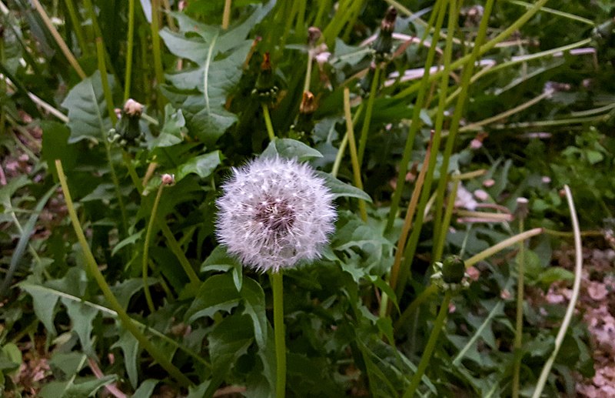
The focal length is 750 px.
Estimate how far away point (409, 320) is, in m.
0.392
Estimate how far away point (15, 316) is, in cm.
39.5
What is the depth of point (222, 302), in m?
0.311
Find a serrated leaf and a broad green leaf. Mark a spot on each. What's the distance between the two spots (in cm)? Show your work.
Serrated leaf: pixel (88, 109), depth ≈ 39.2 cm
Broad green leaf: pixel (207, 94), depth ≈ 36.2 cm
Gap in the image plane ≈ 6.7 cm
Depth gap = 39.2 - 36.2 = 3.0 cm
Straight-line distance = √(gap in the image plane² + depth gap²) = √(6.7² + 3.0²) = 7.3 cm
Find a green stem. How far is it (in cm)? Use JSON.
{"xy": [108, 289], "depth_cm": 32.6}
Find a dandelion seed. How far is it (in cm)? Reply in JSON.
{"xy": [275, 215], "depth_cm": 26.7}
